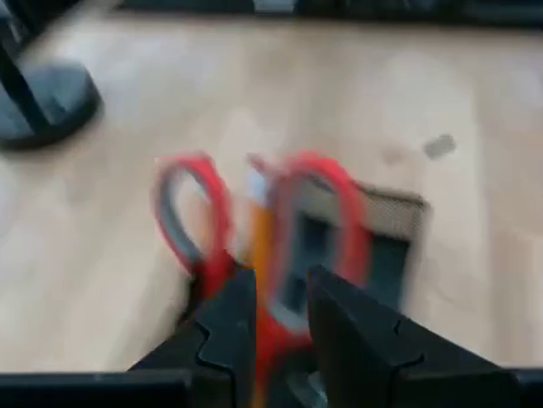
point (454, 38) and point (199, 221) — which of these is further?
point (454, 38)

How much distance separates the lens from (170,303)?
29.1cm

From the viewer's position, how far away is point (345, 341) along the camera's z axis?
0.077 m

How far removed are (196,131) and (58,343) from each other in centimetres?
22.8

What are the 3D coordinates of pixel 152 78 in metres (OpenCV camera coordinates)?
(-0.140, -0.147, 0.473)

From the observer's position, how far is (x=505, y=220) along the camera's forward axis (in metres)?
0.323

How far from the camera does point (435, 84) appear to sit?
43.2 cm

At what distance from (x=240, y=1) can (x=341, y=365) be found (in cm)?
55.3

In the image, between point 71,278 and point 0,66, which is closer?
point 71,278

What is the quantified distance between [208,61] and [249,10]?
0.105 m

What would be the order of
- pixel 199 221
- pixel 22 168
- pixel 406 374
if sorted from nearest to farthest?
pixel 406 374
pixel 199 221
pixel 22 168

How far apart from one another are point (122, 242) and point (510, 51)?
0.445m

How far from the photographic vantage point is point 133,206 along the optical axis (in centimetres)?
35.0

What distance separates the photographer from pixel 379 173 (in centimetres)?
35.9

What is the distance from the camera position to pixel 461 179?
350 mm

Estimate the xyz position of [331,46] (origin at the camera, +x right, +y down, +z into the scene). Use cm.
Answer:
(6.9, -18.4, 48.9)

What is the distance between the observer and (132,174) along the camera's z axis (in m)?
0.374

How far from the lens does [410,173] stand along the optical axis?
0.358 m

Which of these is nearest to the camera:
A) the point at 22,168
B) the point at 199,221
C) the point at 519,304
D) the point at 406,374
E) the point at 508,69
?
the point at 406,374

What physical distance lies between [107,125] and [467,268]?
359 millimetres

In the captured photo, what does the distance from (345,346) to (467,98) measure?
0.402 m

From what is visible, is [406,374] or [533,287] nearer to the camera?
[406,374]

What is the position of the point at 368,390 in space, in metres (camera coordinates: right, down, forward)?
(0.016, 0.030, 0.068)
